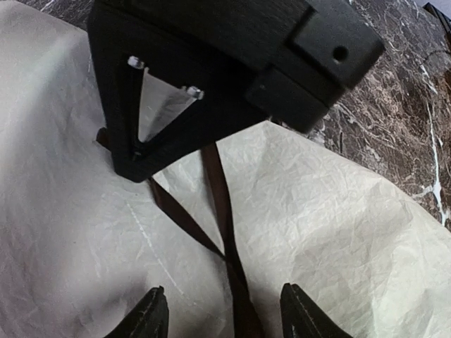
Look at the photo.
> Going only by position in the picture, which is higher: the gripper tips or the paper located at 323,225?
the paper located at 323,225
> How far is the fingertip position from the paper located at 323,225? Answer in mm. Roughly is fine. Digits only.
60
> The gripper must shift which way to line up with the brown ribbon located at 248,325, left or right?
right
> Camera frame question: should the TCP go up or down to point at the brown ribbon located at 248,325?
down
